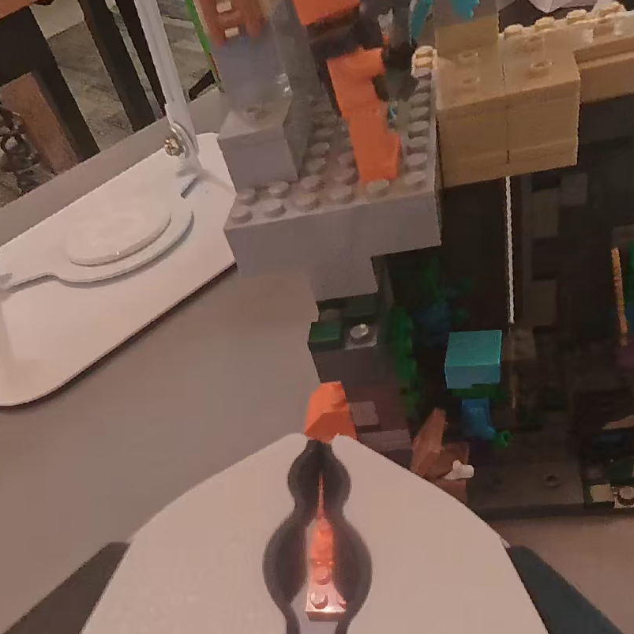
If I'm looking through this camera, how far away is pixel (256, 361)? 0.276 meters
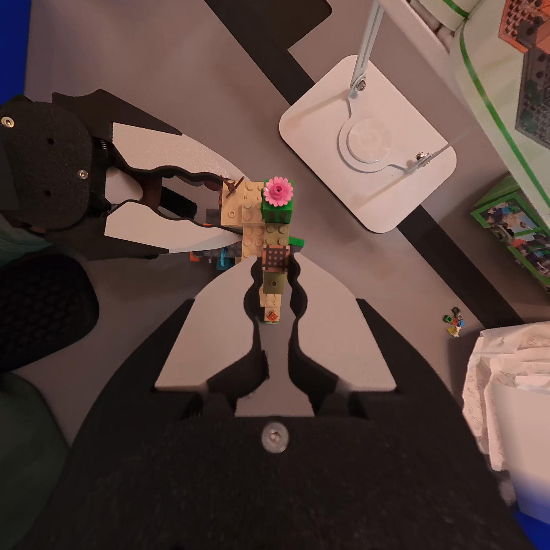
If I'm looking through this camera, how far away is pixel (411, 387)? 0.063 meters
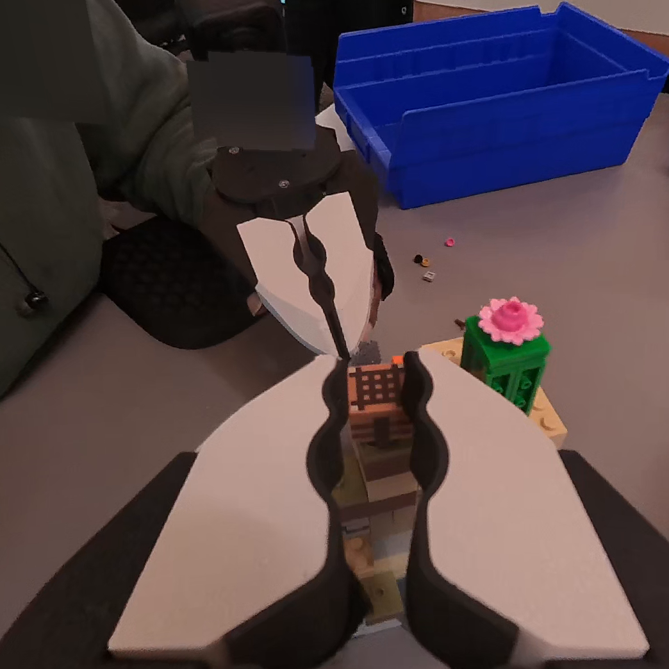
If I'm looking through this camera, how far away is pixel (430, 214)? 0.544 meters
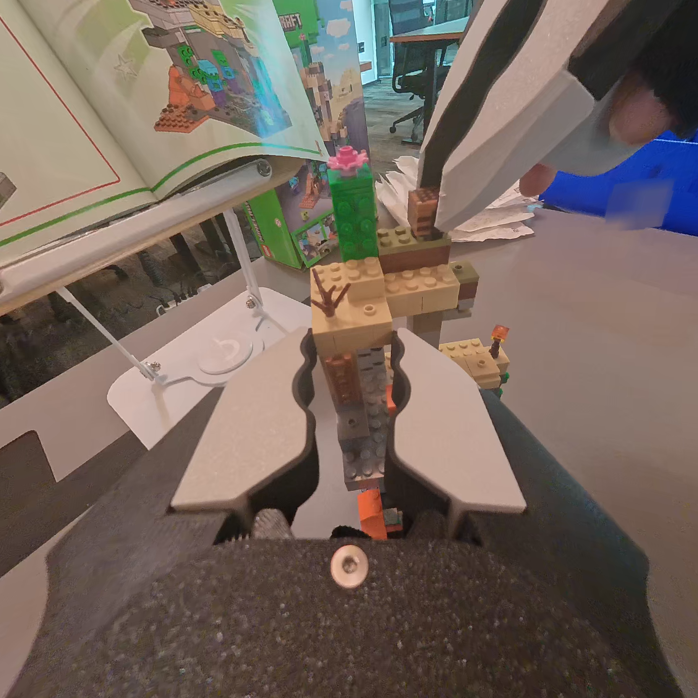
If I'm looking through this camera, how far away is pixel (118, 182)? 0.203 meters
